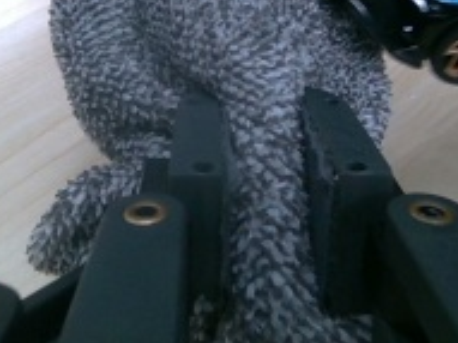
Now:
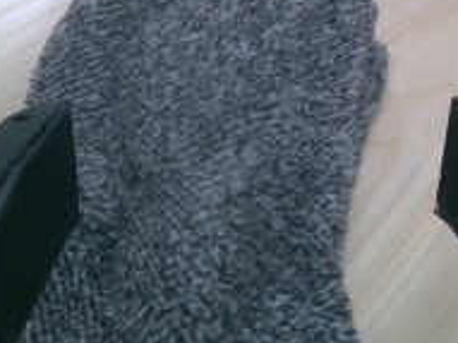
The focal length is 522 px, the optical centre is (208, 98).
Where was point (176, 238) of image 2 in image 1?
moved
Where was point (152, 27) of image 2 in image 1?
moved
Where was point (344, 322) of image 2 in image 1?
out of view
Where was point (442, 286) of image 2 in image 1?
out of view
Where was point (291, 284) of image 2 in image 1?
out of view
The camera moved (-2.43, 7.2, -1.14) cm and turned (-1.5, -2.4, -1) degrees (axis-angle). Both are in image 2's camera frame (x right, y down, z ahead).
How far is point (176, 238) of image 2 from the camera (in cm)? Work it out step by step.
Same point in image 1: it moved, so can't triangulate
Estimated depth: about 10.7 cm
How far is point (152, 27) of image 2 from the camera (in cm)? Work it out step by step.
Same point in image 1: it moved, so can't triangulate
Estimated depth: about 14.2 cm
